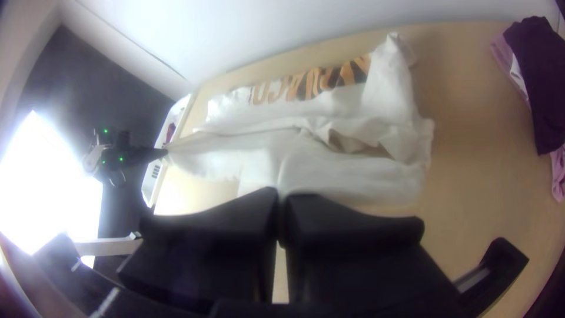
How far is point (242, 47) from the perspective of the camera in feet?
2.500

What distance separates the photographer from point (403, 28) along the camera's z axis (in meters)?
0.346

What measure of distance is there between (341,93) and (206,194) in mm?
412

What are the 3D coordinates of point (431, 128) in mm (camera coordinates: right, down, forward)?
(216, -9, 236)

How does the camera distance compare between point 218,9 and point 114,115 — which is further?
point 114,115

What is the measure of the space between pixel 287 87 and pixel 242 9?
358mm

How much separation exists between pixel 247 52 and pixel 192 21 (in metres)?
0.272

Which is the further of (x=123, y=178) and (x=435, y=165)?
(x=123, y=178)

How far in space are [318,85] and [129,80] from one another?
1.694 metres

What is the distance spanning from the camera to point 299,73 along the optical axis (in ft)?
1.549

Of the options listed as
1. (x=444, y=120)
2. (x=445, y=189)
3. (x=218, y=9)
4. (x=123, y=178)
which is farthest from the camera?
(x=218, y=9)

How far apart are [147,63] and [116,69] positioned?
19.48 inches

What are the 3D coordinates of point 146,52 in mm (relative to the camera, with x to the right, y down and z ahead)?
(-829, -506, 949)

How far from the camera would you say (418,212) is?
213mm

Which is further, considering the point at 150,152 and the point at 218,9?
the point at 218,9

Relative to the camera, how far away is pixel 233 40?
0.733 meters

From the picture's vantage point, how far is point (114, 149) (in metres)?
0.396

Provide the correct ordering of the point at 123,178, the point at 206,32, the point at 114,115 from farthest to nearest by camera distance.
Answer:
the point at 114,115, the point at 206,32, the point at 123,178

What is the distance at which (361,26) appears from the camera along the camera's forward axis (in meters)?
0.504

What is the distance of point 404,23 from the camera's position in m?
0.432

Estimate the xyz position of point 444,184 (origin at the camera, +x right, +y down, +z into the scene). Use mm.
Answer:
(219, 67, 203)

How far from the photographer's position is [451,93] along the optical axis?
0.783 feet

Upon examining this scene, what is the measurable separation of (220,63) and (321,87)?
2.299ft
